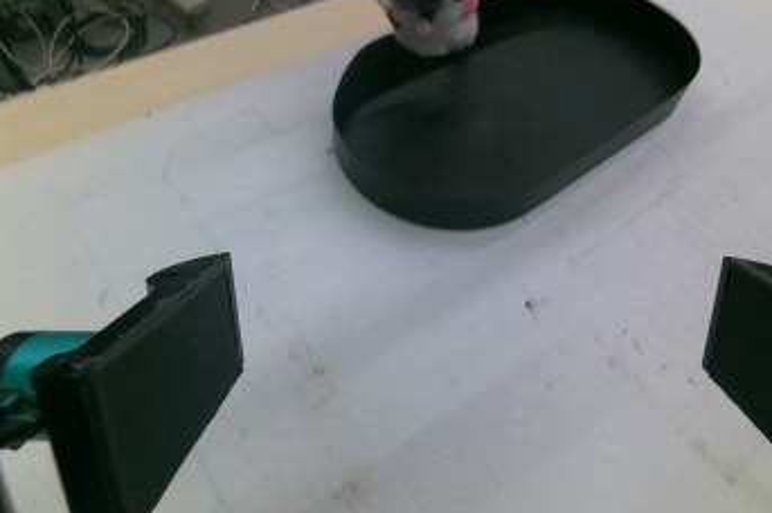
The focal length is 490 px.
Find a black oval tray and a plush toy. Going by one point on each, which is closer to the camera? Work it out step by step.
Black oval tray: pixel (471, 129), depth ≈ 32.9 cm
Plush toy: pixel (431, 5), depth ≈ 27.2 cm
Comparison: 27.2 < 32.9
Answer: plush toy
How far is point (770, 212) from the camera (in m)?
0.318
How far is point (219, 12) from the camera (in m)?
1.403
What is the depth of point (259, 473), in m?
0.201
